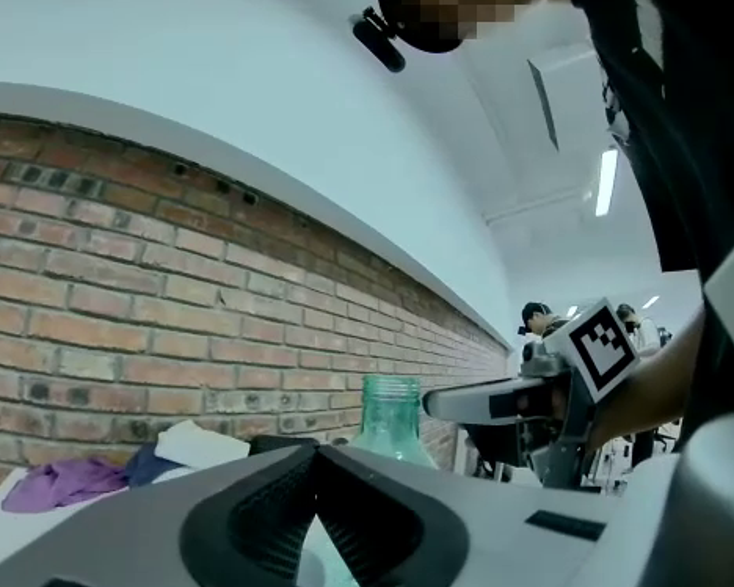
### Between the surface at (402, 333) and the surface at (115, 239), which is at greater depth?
surface at (402, 333)

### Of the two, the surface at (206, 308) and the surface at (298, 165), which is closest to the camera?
surface at (206, 308)

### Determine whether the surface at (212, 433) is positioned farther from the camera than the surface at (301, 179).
No.

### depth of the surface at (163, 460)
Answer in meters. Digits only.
0.220

